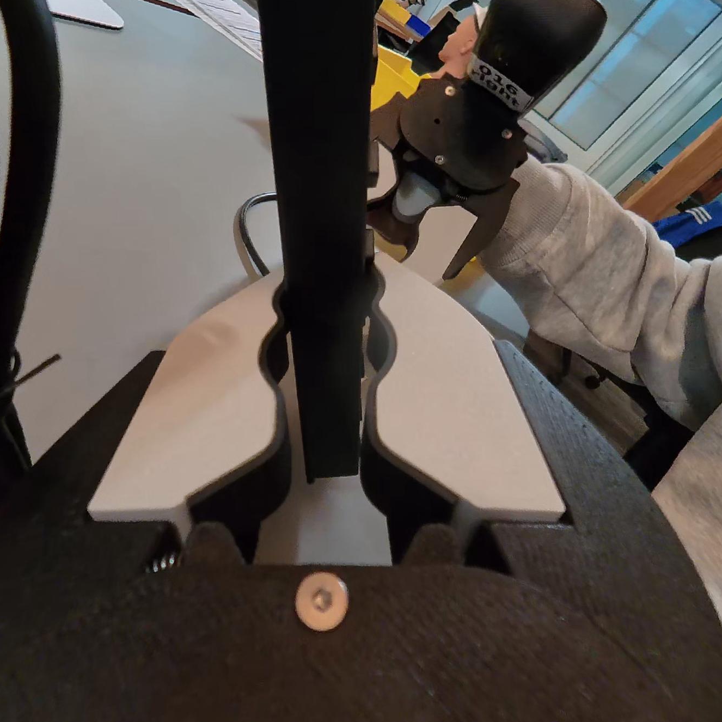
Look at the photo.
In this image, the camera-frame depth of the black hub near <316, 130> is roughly 3 inches.
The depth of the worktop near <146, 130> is 11 inches.
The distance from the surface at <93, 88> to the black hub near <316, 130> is 12 inches.
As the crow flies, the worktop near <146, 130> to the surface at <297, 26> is 11 inches.
